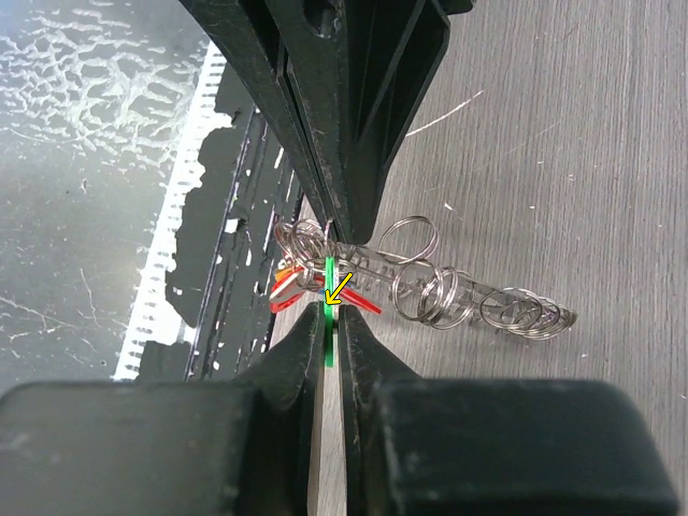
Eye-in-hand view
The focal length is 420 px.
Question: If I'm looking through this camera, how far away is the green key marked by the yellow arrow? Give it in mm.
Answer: About 130 millimeters

